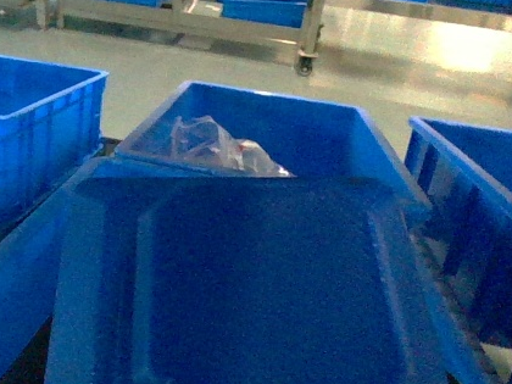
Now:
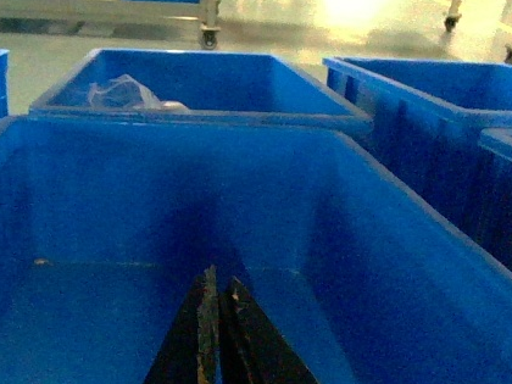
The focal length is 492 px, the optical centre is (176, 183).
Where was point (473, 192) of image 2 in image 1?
out of view
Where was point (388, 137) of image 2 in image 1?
[457, 216]
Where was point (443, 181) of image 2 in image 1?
[502, 276]
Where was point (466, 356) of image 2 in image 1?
out of view
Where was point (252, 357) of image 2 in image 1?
on the gripper
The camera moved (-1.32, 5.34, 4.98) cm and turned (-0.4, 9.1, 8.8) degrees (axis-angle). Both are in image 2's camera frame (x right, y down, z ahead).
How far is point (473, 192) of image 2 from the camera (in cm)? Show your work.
Match in image 1: out of view, so can't triangulate
Depth by eye ≈ 50.4 cm
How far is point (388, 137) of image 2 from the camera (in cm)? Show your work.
Match in image 1: (457, 216)
Lens distortion: small
With the camera's turn undone = (457, 216) rotated by (0.4, -9.1, -8.8) degrees = (363, 176)
Shift in y = 176 - 137 = 39 px
Pixels from centre = 176 - 183 = -7 px
Depth = (focal length × move down - pixels from centre × move ahead) / shift = (492 × 5.34 - (-7) × 4.98) / 39 = (2627.28 - (-34.86)) / 39 = 2662.14 / 39 = 68.3 cm
